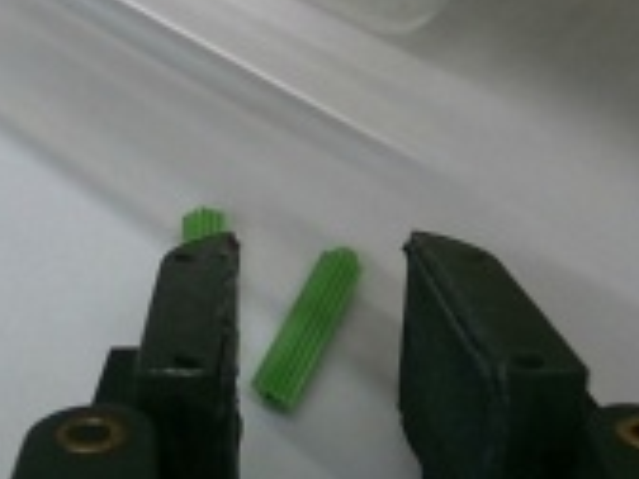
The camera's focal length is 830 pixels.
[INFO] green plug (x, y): [306, 328]
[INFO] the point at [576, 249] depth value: 12.5cm
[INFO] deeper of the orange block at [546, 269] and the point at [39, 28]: not found
